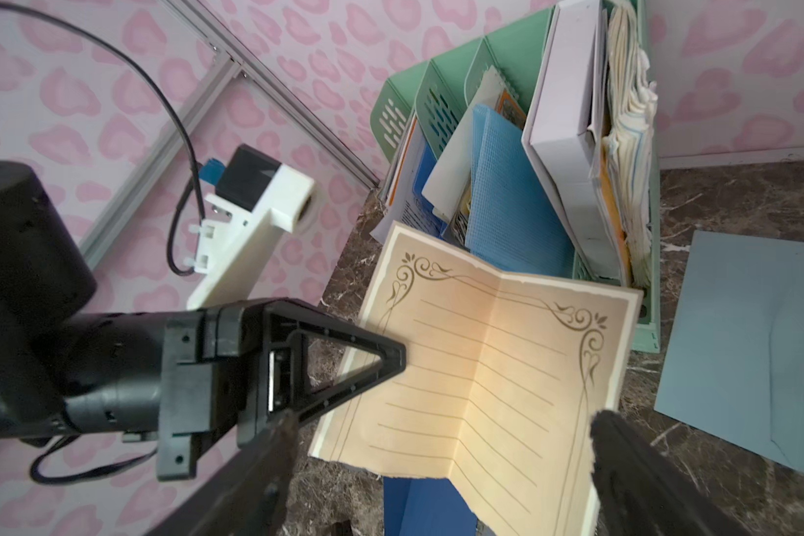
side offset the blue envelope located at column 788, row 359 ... 35 centimeters right
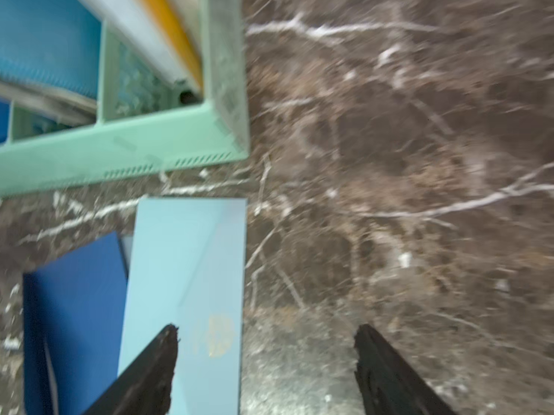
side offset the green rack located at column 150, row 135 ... 9 centimeters left
